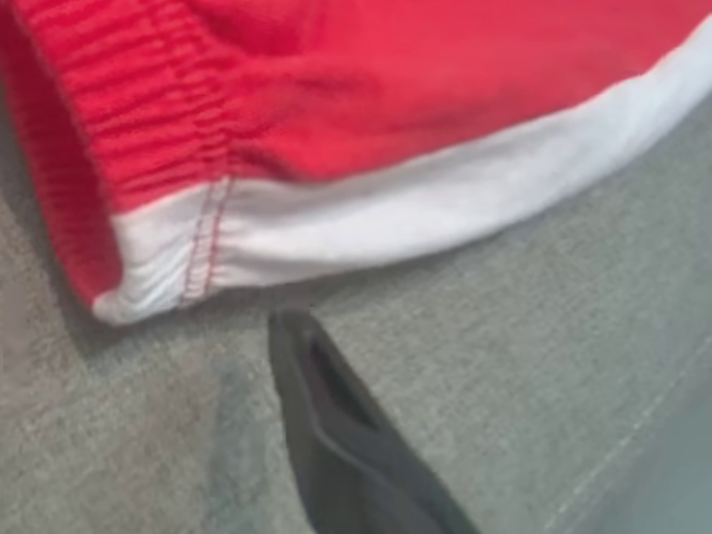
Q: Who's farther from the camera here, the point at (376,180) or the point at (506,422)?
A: point at (506,422)
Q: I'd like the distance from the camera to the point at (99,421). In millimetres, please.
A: 100
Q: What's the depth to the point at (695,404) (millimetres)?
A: 199
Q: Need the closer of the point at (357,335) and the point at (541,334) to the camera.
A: point at (357,335)
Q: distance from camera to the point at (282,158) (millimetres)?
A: 100
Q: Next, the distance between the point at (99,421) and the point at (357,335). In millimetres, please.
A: 51
